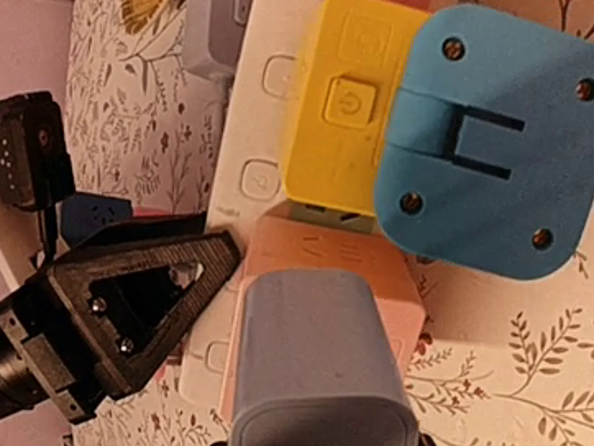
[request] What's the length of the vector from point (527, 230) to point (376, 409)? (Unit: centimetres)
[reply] 7.7 centimetres
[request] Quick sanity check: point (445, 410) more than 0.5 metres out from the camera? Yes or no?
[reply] no
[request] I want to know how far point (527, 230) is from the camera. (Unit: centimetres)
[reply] 13.4 centimetres
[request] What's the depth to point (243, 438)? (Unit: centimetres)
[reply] 7.9 centimetres
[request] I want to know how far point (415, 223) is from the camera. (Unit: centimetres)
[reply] 13.8 centimetres
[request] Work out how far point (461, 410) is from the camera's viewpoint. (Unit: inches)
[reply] 8.6 inches
